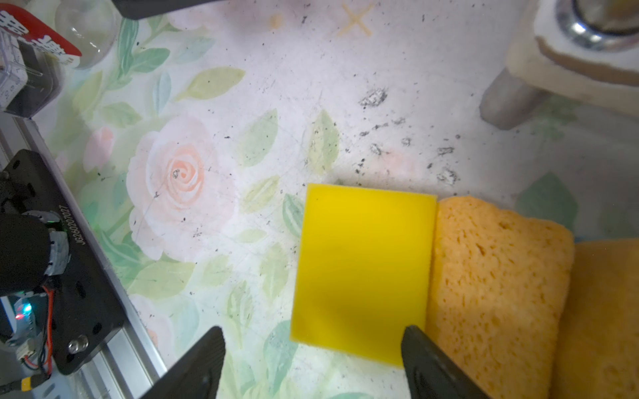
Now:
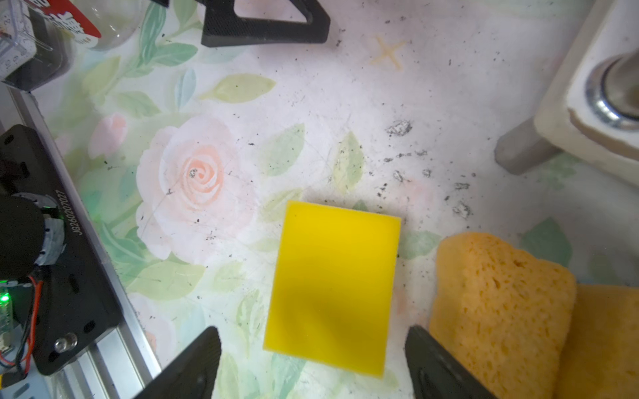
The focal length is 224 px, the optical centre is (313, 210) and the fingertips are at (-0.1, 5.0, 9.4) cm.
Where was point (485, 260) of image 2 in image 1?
[467, 225]
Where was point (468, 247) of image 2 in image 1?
[447, 214]
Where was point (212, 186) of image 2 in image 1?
[195, 184]
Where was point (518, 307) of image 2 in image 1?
[507, 274]
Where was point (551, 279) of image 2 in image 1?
[543, 239]
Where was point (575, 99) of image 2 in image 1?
[544, 25]
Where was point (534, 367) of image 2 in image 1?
[530, 337]
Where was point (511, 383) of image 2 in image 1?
[504, 357]
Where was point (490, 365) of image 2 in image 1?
[480, 338]
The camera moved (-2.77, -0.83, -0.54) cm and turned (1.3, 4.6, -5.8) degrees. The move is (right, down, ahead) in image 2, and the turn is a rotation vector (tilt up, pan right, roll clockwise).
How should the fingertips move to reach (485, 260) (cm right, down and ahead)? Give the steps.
Match in image 1: (467, 225)
Lens distortion: small
With the camera's turn undone = (467, 225) rotated by (-1.3, -4.6, 5.8) degrees = (440, 243)
Shift in x = 440 − 485 = -45 px
Pixels from centre = 440 − 313 = 127 px
Depth = (focal length × move right − pixels from centre × move ahead) ÷ shift = (224 × (-2.77) − 127 × (-0.54)) ÷ (-45) = (-620.48 − (-68.58)) ÷ (-45) = -551.9 ÷ (-45) = 12.3 cm
Right of the camera ≈ 9.5 cm
Down from the camera ≈ 2.5 cm
From the fingertips = (right, down, depth) − fingertips = (9.5, 2.5, 12.3) − (-0.1, 5.0, 9.4) = (9.6, -2.5, 2.9) cm
Between the fingers? no
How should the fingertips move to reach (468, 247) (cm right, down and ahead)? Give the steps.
Match in image 1: (447, 214)
Lens distortion: small
With the camera's turn undone = (447, 214) rotated by (-1.3, -4.6, 5.8) degrees = (423, 231)
Shift in x = 423 − 468 = -45 px
Pixels from centre = 423 − 313 = 110 px
Depth = (focal length × move right − pixels from centre × move ahead) ÷ shift = (224 × (-2.77) − 110 × (-0.54)) ÷ (-45) = (-620.48 − (-59.4)) ÷ (-45) = -561.08 ÷ (-45) = 12.5 cm
Right of the camera ≈ 8.7 cm
Down from the camera ≈ 1.9 cm
From the fingertips = (right, down, depth) − fingertips = (8.7, 1.9, 12.5) − (-0.1, 5.0, 9.4) = (8.8, -3.1, 3.1) cm
Between the fingers? no
